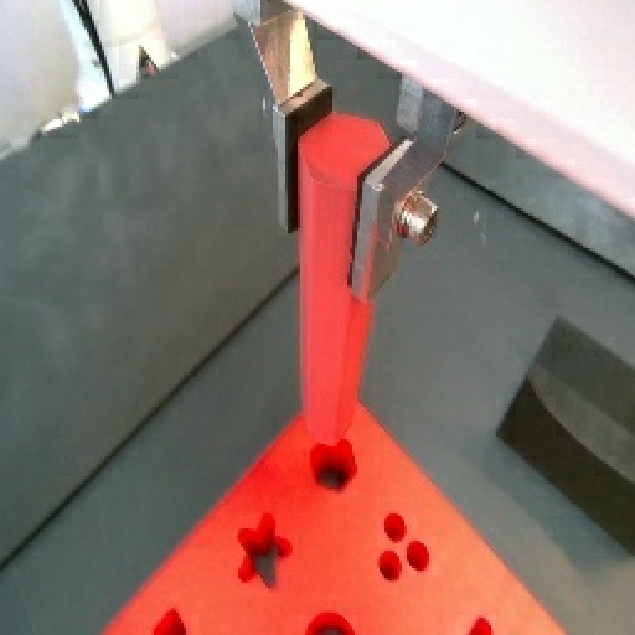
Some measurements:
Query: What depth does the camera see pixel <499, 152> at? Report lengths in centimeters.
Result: ~49.5 centimeters
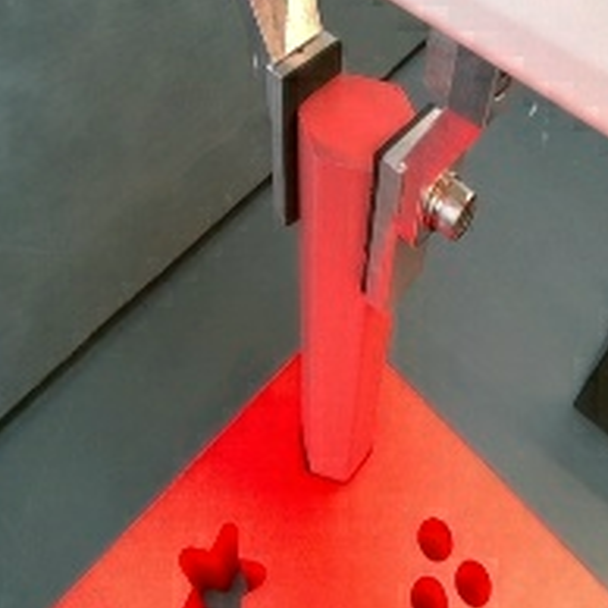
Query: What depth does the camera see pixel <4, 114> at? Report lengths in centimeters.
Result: ~29.6 centimeters
